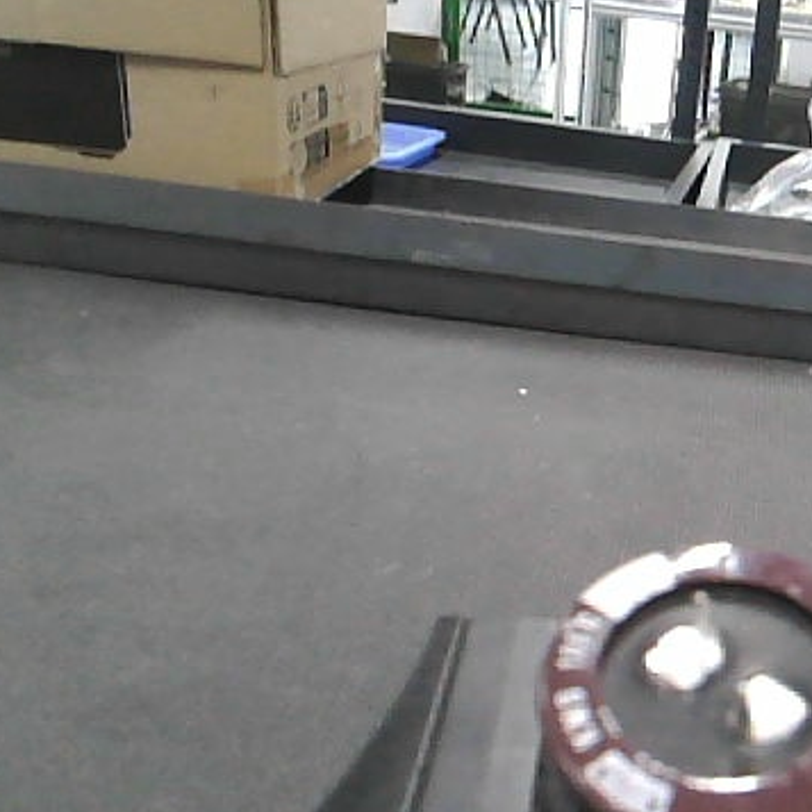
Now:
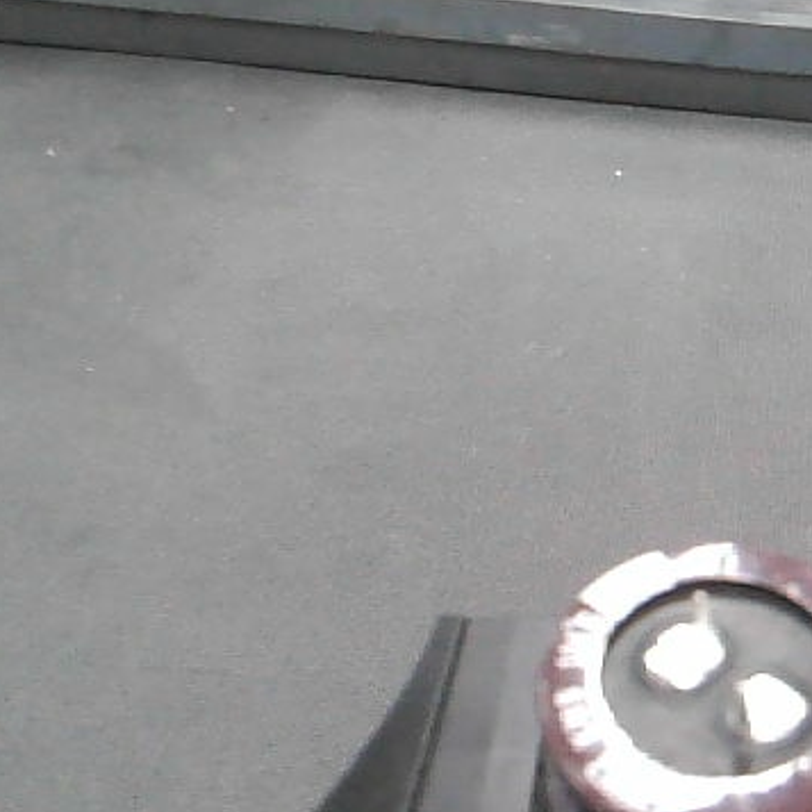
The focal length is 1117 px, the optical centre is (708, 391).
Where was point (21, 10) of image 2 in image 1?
out of view
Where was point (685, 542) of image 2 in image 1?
out of view
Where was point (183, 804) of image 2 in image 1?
out of view
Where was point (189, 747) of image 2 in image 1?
out of view
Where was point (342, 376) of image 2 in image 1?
[138, 594]
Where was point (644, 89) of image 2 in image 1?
[558, 314]
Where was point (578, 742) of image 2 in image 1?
moved
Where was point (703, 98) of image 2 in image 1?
[622, 326]
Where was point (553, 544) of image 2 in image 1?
out of view
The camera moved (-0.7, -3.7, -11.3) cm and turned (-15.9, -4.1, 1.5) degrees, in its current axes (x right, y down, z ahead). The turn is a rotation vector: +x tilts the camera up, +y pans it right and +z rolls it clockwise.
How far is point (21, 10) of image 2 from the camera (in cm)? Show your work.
In image 1: out of view, so can't triangulate
Estimated depth ≈ 90.9 cm
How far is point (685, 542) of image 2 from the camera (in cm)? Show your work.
In image 1: out of view, so can't triangulate
Estimated depth ≈ 53.6 cm
